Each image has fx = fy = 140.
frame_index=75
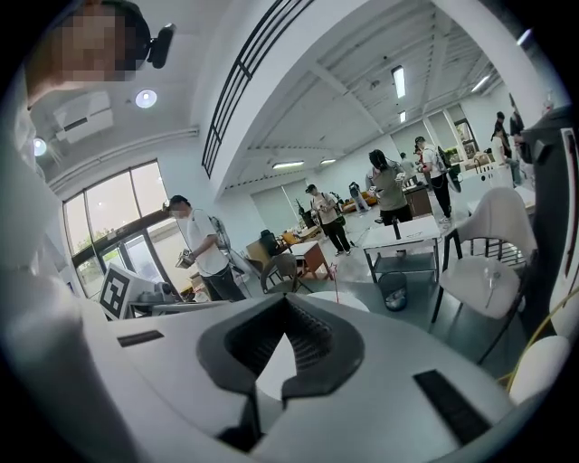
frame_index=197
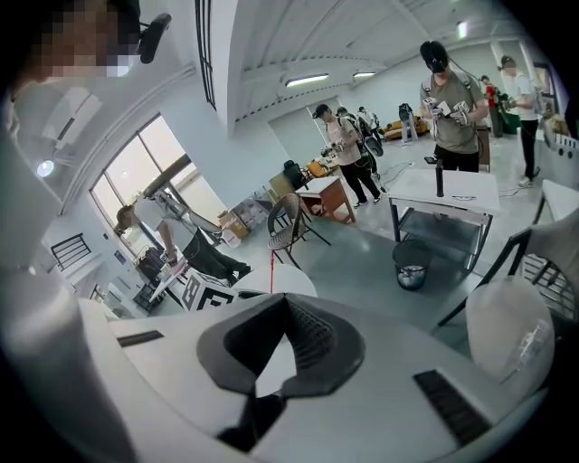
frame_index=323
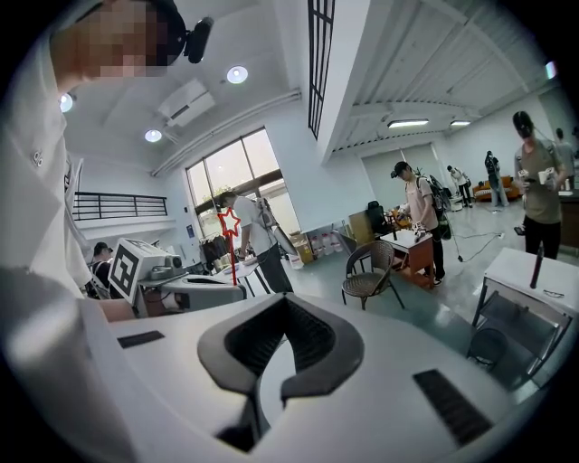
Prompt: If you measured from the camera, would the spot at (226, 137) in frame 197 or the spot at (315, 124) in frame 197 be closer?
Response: spot at (226, 137) in frame 197

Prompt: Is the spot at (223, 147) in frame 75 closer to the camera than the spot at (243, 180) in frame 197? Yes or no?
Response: Yes.

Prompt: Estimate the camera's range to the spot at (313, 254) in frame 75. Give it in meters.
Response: 2.07

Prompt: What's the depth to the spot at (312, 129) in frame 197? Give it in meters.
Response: 4.15

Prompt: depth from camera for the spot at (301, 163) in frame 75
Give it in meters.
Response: 3.95

